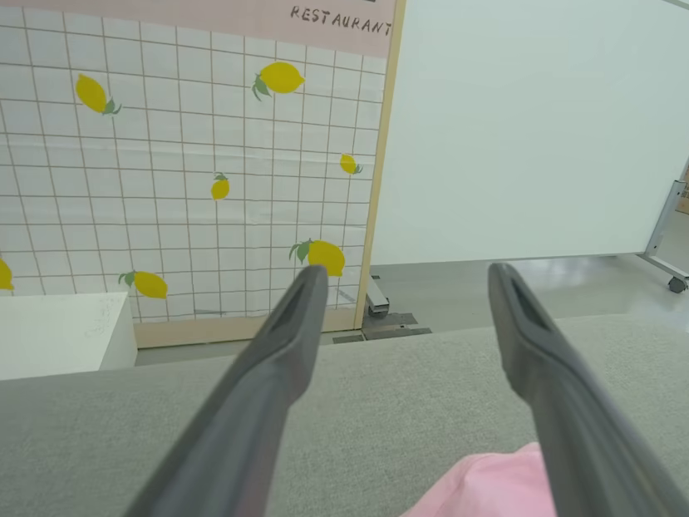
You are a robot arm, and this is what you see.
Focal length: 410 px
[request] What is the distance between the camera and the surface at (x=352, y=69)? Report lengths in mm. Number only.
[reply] 696
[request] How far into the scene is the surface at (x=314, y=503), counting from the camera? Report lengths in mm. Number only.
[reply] 247
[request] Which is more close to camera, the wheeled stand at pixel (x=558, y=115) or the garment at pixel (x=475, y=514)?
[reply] garment
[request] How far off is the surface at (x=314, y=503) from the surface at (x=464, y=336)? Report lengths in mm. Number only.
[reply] 249
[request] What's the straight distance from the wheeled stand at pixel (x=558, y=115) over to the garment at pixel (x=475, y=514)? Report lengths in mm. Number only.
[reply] 1076
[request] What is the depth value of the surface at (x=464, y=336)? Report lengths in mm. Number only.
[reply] 435
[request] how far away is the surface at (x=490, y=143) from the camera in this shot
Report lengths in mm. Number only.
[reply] 989
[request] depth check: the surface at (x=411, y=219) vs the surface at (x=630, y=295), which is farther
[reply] surface at (x=630, y=295)
